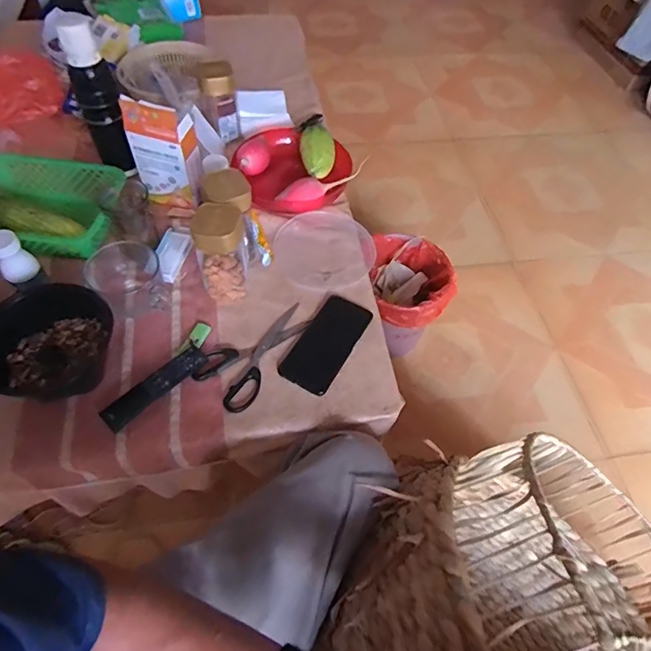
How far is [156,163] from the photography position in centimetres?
77.9

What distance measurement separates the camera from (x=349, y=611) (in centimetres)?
51.4

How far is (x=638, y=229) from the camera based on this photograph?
56.54 inches

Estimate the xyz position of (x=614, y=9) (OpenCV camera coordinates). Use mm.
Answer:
(1123, -1230, 1856)

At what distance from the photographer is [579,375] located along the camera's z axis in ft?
3.842

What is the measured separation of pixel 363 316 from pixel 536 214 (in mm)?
1101

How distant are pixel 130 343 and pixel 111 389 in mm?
81

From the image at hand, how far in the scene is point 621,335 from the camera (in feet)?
4.049

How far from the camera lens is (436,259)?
3.600 ft

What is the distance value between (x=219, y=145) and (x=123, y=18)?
42.2cm

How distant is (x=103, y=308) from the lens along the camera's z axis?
2.156ft

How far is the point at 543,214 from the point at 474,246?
0.930 feet

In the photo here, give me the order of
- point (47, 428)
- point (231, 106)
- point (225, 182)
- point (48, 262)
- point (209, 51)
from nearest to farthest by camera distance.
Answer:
point (47, 428)
point (225, 182)
point (48, 262)
point (231, 106)
point (209, 51)

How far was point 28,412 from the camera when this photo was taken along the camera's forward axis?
0.600 m

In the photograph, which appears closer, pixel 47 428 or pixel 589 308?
pixel 47 428

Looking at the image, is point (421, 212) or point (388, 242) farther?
point (421, 212)

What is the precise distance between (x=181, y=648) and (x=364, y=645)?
0.214 m

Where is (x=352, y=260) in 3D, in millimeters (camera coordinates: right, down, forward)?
(45, -109, 798)

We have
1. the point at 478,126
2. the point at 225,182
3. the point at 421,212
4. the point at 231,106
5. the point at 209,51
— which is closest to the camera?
the point at 225,182

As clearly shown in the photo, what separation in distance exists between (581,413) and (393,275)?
553mm

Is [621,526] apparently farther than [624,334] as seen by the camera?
No

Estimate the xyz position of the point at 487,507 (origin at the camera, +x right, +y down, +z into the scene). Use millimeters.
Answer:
(266, 298, 782)

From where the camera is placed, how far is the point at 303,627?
0.512m
